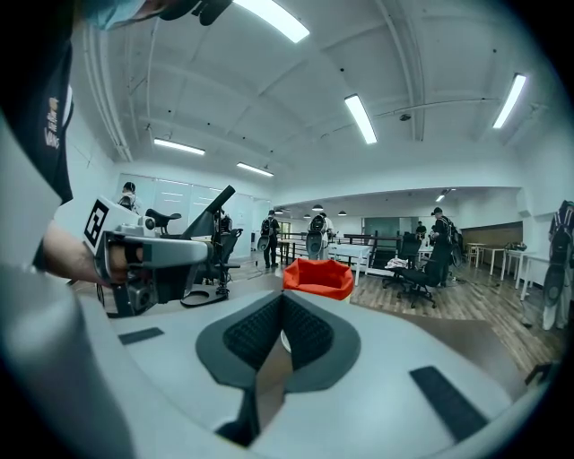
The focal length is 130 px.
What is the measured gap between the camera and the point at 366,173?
3270 millimetres

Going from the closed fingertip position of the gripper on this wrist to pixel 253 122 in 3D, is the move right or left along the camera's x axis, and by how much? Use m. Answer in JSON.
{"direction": "left", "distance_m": 0.826}

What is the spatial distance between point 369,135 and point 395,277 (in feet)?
9.39

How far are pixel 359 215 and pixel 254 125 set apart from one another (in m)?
4.62

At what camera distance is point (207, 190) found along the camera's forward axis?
4.00 metres

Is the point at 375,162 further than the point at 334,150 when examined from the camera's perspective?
No

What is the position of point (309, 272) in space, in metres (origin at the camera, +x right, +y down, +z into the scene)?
(0.072, 0.144, 0.398)

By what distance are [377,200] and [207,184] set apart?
5.92 meters

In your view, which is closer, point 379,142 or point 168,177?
point 379,142

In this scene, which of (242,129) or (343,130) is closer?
(343,130)

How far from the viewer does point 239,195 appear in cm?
479.3

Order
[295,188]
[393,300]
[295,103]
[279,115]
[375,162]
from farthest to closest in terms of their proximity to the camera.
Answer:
[295,188], [375,162], [279,115], [295,103], [393,300]

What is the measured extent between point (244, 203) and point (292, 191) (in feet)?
6.32

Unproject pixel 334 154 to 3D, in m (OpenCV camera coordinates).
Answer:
(1.529, -2.224, 3.824)

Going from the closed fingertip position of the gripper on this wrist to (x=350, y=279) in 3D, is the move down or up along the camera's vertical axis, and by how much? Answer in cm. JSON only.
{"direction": "down", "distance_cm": 7.3}

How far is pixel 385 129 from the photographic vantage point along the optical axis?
230.4 cm

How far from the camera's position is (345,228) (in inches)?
201.22

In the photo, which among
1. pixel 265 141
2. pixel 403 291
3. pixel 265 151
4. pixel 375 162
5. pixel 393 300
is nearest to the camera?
pixel 393 300

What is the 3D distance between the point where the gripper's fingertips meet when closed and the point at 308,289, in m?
0.18

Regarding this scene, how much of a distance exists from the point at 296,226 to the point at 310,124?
384.3cm

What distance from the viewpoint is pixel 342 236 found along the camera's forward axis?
122.80 inches

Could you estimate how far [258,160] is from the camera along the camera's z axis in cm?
452.9

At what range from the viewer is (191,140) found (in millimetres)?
3070

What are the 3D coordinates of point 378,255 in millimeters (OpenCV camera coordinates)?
(2879, 930, 3663)

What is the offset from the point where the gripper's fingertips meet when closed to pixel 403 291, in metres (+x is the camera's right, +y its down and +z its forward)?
(2.099, 1.143, 1.711)

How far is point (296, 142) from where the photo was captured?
365.0cm

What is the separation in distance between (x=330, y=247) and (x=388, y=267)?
3.931ft
